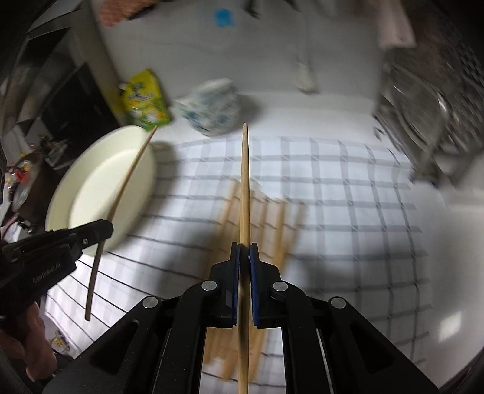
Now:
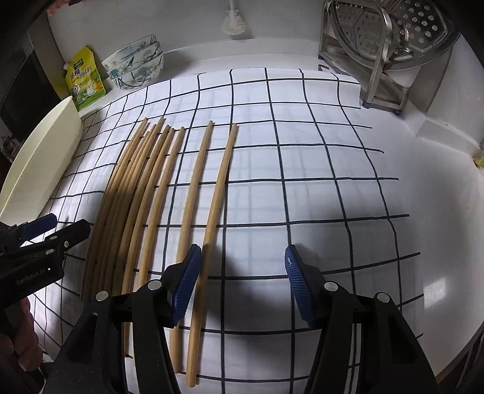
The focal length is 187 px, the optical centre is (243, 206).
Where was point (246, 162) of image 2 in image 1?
[329, 242]
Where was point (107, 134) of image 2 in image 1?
[187, 180]
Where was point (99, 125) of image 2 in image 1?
[174, 165]
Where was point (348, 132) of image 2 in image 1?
[399, 215]
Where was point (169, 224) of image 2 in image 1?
hidden
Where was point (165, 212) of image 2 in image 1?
hidden
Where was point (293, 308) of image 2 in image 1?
hidden
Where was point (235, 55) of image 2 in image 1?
[301, 108]
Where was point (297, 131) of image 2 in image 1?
[364, 213]
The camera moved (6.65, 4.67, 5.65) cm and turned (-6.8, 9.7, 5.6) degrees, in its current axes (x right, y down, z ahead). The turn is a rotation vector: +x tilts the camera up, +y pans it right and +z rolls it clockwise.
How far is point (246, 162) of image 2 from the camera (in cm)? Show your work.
In image 1: (329, 242)
Lens distortion: too large to triangulate
Depth ≈ 16.3 cm
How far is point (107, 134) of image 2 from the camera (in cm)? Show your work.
In image 1: (187, 180)
Lens distortion: too large to triangulate
Depth ≈ 21.6 cm
